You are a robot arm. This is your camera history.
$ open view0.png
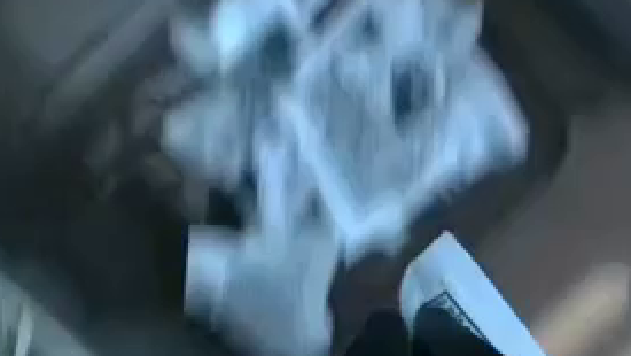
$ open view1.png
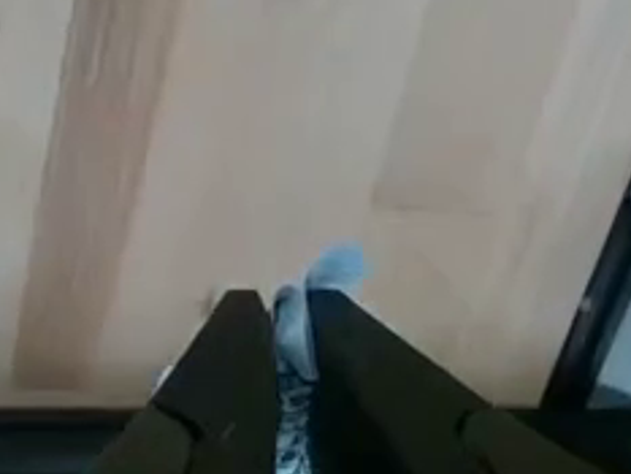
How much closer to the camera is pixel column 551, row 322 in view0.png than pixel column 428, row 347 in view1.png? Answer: 4.0 cm
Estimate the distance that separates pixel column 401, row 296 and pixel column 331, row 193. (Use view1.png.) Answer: 4.5 cm
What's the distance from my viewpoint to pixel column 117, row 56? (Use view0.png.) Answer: 21.7 cm
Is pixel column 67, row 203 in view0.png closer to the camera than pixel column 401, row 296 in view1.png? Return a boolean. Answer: true
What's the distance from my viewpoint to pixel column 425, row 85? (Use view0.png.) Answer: 21.5 cm
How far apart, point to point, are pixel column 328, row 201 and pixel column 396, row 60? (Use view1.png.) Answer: 4.2 cm
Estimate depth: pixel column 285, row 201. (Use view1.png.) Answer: 23.7 cm
